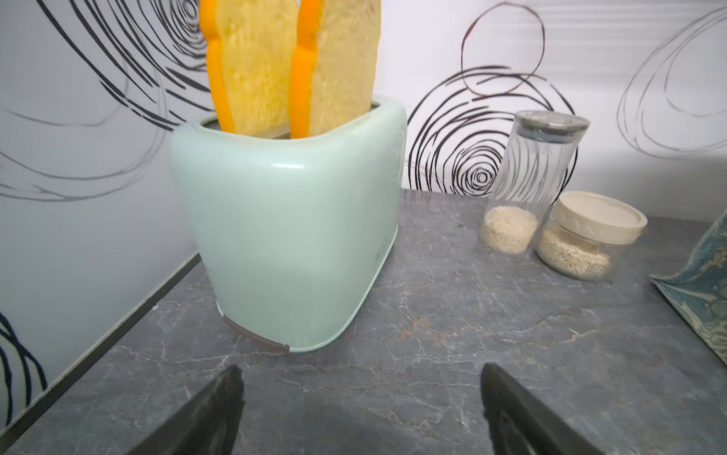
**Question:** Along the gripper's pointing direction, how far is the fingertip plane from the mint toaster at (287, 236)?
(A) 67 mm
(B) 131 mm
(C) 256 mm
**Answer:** A

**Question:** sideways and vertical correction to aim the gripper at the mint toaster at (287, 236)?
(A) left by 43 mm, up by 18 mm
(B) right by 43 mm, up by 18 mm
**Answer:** A

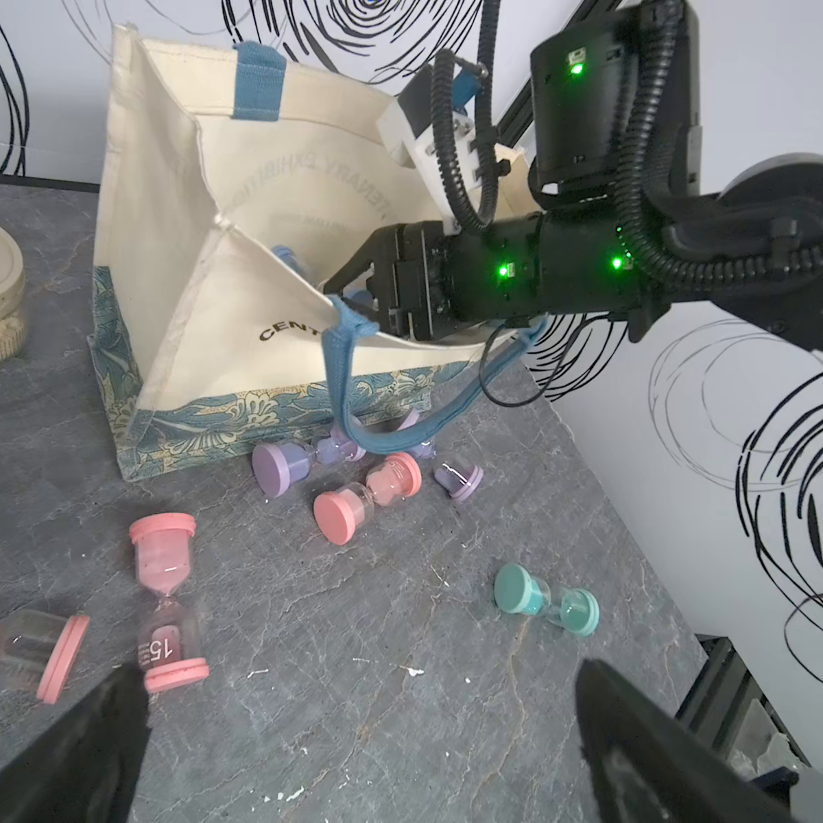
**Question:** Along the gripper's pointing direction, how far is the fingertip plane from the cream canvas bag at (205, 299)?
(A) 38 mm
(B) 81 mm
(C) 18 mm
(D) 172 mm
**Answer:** D

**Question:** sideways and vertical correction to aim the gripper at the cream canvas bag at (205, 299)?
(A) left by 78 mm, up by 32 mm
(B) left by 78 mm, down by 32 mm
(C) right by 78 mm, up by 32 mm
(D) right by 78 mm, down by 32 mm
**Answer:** A

